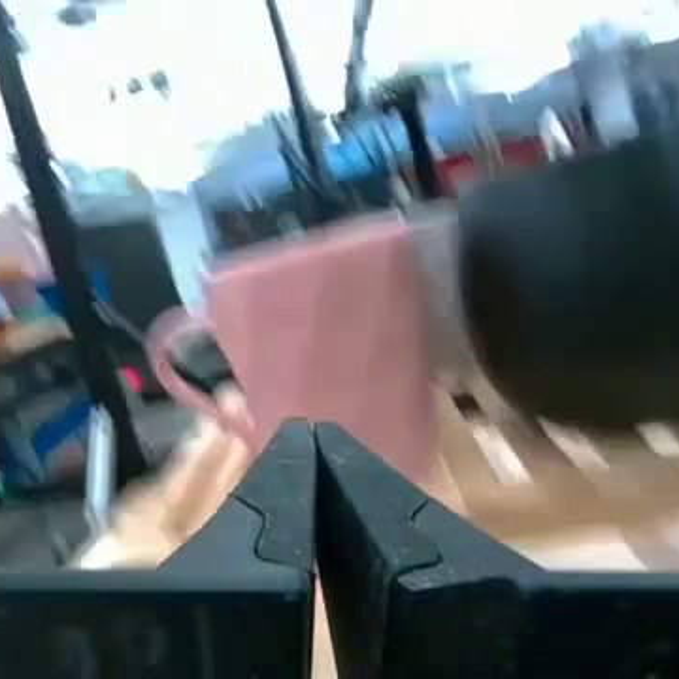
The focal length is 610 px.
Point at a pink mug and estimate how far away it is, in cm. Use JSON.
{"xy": [315, 321], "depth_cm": 23.3}
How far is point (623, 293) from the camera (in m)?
0.212
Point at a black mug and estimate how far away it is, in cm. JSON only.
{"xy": [613, 261], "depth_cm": 21.2}
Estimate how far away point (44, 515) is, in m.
0.858
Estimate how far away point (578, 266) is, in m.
0.217
